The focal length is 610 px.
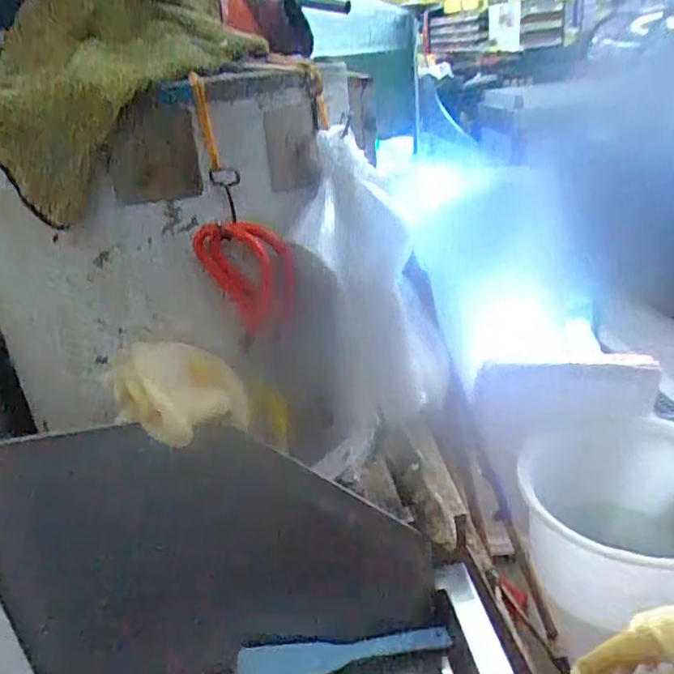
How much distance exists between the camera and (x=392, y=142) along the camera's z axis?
125.2 cm

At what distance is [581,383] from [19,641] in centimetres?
118.0

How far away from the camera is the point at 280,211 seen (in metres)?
0.614

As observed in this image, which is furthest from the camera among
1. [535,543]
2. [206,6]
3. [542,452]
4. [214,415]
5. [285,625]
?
[542,452]

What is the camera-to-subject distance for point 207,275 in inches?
21.33

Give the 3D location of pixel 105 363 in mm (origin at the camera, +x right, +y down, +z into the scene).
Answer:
(-209, 24, 548)

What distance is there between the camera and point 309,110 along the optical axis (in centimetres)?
56.6

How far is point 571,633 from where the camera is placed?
1.176m

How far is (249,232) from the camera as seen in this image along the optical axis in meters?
0.513

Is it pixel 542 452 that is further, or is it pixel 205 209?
pixel 542 452

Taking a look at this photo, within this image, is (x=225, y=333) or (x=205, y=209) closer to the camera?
(x=205, y=209)

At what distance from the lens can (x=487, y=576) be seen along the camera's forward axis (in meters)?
0.777

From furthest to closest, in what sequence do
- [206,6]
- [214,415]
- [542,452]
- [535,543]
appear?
[542,452], [535,543], [206,6], [214,415]

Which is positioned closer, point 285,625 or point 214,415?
point 214,415

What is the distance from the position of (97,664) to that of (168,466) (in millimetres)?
237

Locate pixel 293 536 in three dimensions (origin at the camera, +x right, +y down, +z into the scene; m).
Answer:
(-0.043, 0.198, 0.601)

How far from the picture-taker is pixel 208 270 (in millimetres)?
538

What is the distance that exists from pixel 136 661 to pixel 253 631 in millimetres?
119

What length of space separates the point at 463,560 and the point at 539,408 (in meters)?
0.746

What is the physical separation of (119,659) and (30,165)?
1.569ft

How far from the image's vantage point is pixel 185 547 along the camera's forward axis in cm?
59.2

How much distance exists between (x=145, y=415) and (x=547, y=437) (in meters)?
1.096

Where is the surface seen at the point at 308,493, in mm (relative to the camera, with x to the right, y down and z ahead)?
(-27, 149, 578)
